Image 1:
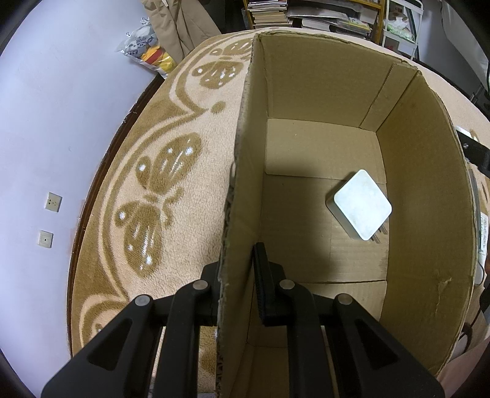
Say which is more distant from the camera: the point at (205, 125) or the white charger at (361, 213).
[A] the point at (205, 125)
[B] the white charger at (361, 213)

[A]

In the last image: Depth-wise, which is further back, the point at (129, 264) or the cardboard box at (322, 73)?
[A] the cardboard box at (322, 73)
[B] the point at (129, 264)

[B]

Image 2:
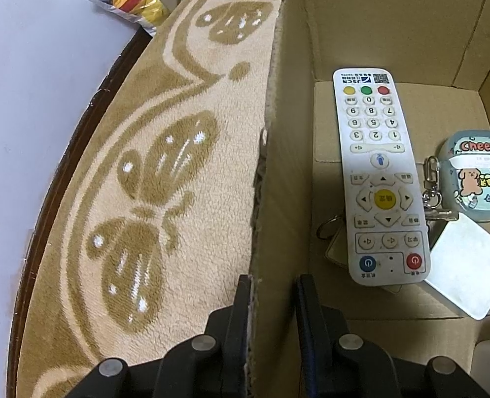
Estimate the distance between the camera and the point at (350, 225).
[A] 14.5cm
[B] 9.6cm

[A]

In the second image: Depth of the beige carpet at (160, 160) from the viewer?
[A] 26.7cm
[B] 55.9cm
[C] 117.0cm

[A]

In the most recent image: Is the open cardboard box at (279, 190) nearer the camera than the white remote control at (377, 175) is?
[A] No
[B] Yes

[B]

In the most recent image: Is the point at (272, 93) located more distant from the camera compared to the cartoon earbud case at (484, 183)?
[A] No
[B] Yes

[A]

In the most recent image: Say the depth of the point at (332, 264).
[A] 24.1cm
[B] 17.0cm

[B]

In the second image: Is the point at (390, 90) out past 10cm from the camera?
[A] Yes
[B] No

[A]

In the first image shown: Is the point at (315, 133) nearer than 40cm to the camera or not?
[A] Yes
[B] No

[A]

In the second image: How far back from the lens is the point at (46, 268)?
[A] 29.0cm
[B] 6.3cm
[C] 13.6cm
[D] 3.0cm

[A]

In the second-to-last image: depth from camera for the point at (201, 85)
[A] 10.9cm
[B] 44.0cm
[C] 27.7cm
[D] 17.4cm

[C]

